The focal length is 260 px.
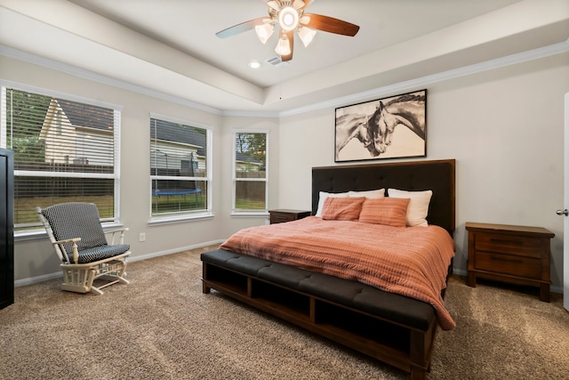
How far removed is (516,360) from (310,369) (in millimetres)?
1314

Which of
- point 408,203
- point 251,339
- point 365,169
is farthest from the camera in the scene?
point 365,169

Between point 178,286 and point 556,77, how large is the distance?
4649 millimetres

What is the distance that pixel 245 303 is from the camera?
2.41 meters

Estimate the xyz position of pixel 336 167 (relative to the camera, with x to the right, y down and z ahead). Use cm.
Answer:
(85, -36, 423)

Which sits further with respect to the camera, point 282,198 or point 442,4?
point 282,198

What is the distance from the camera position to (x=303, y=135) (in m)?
4.77

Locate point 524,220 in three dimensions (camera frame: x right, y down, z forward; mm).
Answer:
(2691, 338, 2885)

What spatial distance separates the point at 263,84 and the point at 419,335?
4.07 m

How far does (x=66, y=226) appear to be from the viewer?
9.22 feet

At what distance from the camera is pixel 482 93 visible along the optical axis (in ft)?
10.2

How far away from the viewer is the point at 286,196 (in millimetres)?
5039

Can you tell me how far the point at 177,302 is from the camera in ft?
8.09

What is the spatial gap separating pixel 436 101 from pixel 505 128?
2.72 feet

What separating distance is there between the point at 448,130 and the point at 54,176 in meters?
4.98

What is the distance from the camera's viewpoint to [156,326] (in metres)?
2.04

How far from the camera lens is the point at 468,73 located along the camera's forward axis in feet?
10.5

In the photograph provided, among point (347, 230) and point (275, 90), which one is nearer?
point (347, 230)

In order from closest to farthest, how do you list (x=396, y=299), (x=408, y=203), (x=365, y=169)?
(x=396, y=299) < (x=408, y=203) < (x=365, y=169)

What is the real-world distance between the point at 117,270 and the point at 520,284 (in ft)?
14.3

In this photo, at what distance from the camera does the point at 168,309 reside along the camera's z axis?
2324mm

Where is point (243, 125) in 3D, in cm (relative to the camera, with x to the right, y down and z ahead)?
(-81, -127, 504)

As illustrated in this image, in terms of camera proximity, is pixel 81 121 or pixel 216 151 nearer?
pixel 81 121
